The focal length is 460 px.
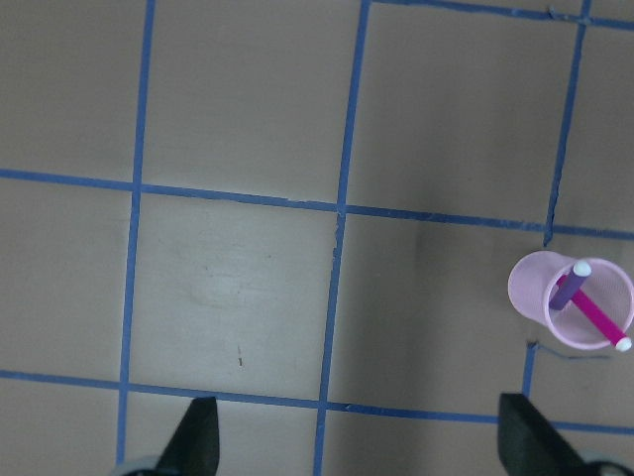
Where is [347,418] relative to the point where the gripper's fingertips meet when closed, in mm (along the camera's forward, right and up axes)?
(397, 21, -160)

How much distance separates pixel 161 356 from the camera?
21.79 inches

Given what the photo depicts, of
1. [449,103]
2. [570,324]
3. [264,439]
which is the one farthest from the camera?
[264,439]

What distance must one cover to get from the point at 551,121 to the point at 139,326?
0.538m

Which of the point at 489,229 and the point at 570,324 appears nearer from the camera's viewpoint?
the point at 570,324

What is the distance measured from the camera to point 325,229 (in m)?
0.538

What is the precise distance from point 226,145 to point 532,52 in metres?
0.364

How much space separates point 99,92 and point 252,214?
8.81 inches

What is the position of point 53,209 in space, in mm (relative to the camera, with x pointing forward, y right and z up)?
(540, -313, 35)

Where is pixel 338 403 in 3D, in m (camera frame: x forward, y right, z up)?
(0.555, 0.022, -0.197)

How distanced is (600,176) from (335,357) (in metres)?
0.374

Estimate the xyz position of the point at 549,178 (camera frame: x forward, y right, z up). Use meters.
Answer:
(0.530, 0.265, 0.070)

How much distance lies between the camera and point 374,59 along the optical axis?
522 mm

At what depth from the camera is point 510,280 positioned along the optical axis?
1.756ft

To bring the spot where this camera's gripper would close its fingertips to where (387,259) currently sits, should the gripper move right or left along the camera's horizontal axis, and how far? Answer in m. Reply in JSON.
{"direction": "right", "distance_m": 0.068}

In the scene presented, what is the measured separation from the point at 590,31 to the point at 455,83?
0.163 metres

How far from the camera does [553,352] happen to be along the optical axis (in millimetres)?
547

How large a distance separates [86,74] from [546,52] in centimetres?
52.5

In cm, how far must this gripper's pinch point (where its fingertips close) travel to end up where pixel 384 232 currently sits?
38.8

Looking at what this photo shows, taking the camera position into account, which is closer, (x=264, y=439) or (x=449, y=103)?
(x=449, y=103)

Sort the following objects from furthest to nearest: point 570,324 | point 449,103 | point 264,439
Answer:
point 264,439
point 449,103
point 570,324

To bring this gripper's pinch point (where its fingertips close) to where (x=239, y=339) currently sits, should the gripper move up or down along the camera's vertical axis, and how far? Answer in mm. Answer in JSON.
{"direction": "down", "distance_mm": 62}

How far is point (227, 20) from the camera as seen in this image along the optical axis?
0.520m

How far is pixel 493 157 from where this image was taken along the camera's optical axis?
20.82 inches

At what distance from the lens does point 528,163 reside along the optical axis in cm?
52.9

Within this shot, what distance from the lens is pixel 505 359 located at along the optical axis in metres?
0.548
